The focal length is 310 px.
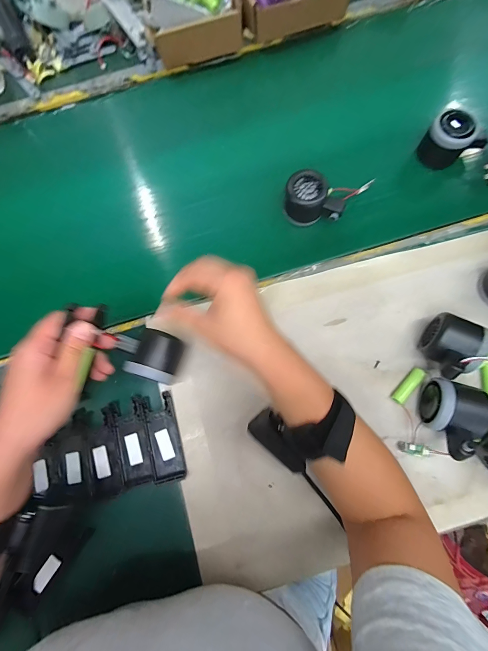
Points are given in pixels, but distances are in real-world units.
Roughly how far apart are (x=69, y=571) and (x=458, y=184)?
71.8 centimetres

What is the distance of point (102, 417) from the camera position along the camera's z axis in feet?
1.286

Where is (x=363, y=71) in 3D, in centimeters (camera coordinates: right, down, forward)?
(21.6, -45.8, 56.6)

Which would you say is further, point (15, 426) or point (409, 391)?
point (409, 391)

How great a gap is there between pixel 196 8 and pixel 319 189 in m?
0.364

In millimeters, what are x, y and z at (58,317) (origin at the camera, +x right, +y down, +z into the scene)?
(-169, -7, 286)

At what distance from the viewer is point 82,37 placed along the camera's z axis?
55.4cm

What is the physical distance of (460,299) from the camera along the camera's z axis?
41.7 centimetres

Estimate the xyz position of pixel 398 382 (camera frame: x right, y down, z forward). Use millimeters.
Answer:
(192, 71, 391)

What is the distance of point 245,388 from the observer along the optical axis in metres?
0.396

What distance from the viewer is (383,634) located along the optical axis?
0.642 ft

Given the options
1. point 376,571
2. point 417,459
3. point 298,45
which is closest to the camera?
point 376,571

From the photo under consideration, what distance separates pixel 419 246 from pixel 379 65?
38.0 cm

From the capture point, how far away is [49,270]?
0.641 metres

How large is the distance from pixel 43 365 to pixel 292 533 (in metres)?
0.316

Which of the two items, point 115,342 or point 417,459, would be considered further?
point 417,459

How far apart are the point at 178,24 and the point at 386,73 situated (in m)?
0.366

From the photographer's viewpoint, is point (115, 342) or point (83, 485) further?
point (83, 485)

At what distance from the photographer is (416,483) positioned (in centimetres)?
36.8

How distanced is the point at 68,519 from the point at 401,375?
439mm

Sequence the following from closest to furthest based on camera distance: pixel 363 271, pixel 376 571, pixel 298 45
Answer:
pixel 376 571 → pixel 363 271 → pixel 298 45

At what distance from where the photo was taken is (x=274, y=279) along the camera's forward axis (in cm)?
43.2

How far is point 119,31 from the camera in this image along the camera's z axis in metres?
0.547
